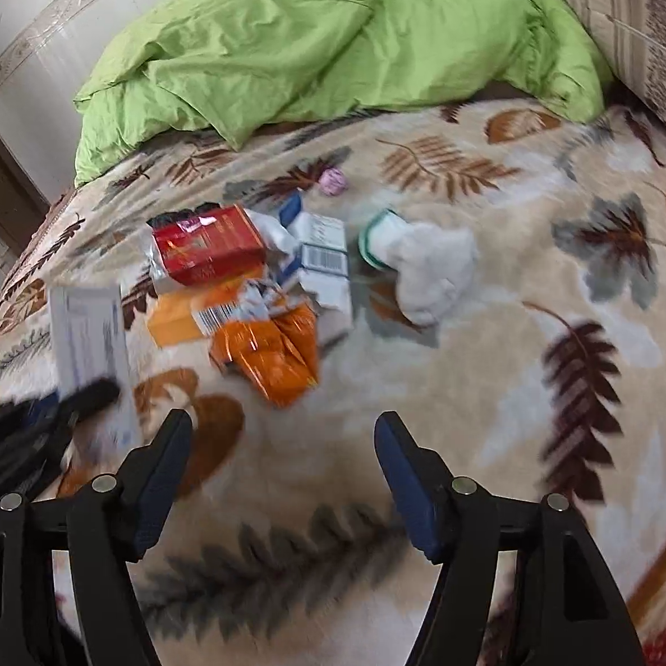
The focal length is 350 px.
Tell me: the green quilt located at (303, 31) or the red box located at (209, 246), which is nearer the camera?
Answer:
the red box
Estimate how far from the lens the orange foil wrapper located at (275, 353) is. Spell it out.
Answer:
eighteen centimetres
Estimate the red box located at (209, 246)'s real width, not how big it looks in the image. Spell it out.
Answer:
eight centimetres
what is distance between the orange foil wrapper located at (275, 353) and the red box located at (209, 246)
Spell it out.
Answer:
eleven centimetres
